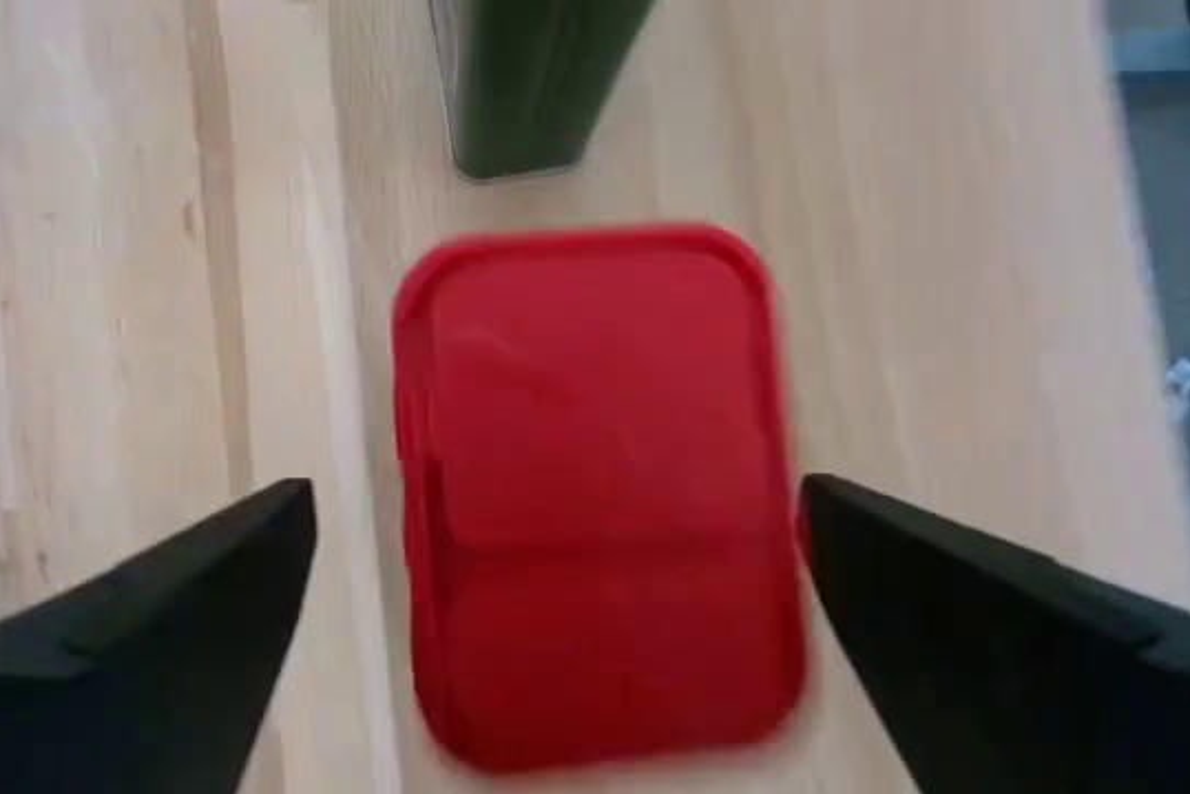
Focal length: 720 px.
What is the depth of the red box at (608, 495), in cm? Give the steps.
True size ≈ 4.6 cm
Edges: (405, 511), (791, 482)
Size in pixels = √((791 − 405)² + (511 − 482)²) = 387 px
Distance = focal length × true size / size in pixels = 720 × 4.6 / 387 = 8.6 cm
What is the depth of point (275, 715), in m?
0.296
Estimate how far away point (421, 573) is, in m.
0.082
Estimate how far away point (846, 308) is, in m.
0.327
